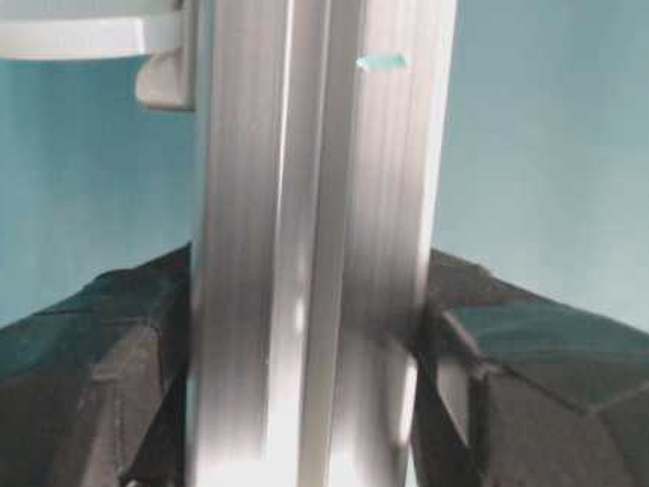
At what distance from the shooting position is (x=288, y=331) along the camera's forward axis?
4.93 inches

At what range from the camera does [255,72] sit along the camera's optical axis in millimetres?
115

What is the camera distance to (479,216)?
0.902 ft

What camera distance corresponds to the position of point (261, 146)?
11.7cm

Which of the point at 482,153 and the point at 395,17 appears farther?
the point at 482,153

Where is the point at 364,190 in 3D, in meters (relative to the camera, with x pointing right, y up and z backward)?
(0.005, 0.007, -0.120)

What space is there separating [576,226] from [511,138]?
0.109 ft

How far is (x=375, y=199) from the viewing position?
0.394ft

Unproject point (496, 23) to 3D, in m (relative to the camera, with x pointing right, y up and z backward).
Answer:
(0.046, 0.058, -0.255)

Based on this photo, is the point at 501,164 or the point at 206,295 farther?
the point at 501,164

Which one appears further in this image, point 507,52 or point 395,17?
point 507,52

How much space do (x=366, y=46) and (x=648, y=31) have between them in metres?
0.170

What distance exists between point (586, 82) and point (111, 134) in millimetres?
130

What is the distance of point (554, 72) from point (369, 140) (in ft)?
0.515

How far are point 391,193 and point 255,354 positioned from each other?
27 millimetres

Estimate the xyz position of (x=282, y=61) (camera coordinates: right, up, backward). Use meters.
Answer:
(-0.005, 0.022, -0.116)

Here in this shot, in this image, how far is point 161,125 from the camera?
0.261 meters

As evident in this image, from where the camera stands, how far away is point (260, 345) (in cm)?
12.3

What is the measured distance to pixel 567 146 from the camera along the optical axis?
0.268m

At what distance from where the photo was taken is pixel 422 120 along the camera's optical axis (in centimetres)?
11.9
